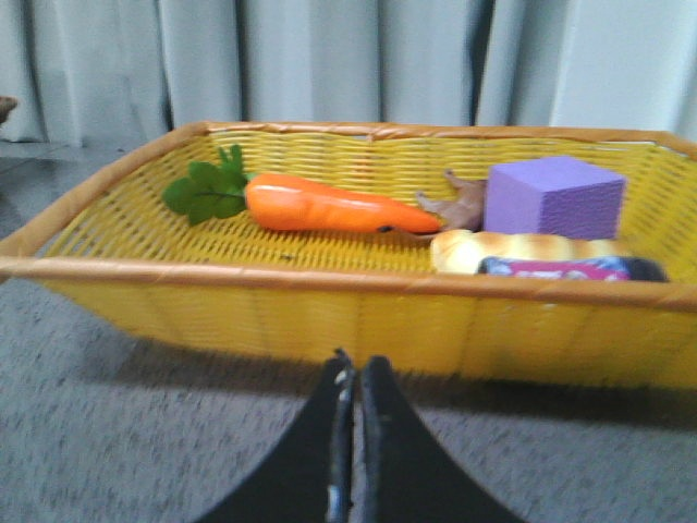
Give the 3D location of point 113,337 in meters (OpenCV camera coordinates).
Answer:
(-0.127, 0.046, 0.285)

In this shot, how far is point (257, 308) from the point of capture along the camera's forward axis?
227 mm

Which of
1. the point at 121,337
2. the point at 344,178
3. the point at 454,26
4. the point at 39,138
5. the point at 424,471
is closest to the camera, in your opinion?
the point at 424,471

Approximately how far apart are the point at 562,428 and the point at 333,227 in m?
0.209

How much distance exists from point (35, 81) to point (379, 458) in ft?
2.333

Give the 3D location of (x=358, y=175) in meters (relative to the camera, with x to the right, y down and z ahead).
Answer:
(0.005, -0.064, 0.461)

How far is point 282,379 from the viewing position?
258 millimetres

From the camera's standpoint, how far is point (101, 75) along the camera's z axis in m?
0.593

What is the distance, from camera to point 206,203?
394mm

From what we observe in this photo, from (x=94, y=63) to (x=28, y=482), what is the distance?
1.673ft

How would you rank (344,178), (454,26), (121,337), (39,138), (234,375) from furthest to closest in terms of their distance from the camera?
(39,138) > (454,26) > (344,178) > (121,337) > (234,375)

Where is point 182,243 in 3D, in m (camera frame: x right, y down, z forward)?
(-0.116, -0.005, 0.363)

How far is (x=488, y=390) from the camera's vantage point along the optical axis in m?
0.253

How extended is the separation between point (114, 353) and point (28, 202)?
27.6 cm

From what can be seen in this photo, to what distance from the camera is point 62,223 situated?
27.0 centimetres

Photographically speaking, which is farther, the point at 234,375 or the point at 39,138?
the point at 39,138

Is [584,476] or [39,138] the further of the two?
[39,138]

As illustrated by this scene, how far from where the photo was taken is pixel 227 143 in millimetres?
467

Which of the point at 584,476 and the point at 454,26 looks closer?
the point at 584,476

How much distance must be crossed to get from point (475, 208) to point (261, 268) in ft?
0.757

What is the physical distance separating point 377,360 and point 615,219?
28.4 cm

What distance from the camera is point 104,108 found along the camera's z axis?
612mm

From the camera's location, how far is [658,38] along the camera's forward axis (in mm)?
543
